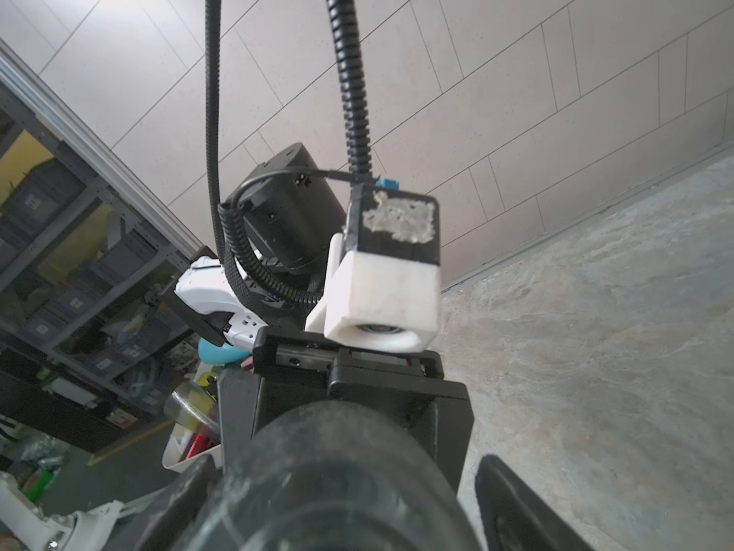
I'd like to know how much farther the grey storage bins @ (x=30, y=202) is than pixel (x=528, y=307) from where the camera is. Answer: 101.6 centimeters
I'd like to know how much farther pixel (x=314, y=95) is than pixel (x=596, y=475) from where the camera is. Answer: 17.4 centimeters
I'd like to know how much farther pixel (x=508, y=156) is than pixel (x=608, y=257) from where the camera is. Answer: 8.0 centimeters
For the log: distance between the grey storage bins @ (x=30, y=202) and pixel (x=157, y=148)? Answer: 175.4 centimeters
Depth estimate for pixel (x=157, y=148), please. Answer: 54.5 centimeters
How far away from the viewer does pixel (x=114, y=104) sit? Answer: 50.4 centimeters
